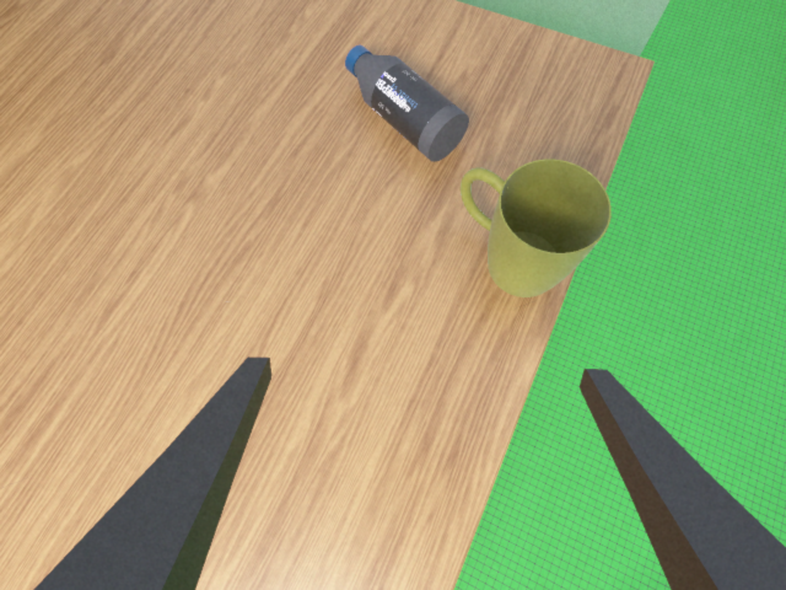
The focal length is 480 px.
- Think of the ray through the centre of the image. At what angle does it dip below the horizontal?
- About 69°.
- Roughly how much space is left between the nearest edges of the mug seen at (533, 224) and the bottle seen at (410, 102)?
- About 6.3 cm.
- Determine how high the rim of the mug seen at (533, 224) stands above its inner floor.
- About 10.3 cm.
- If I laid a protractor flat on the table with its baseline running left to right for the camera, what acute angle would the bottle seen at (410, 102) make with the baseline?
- About 49°.
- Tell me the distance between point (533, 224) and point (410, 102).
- About 16.9 cm.
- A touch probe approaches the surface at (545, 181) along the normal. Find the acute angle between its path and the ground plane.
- About 1°.
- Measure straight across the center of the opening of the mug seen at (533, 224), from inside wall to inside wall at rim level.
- About 8.1 cm.
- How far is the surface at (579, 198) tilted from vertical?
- About 1°.
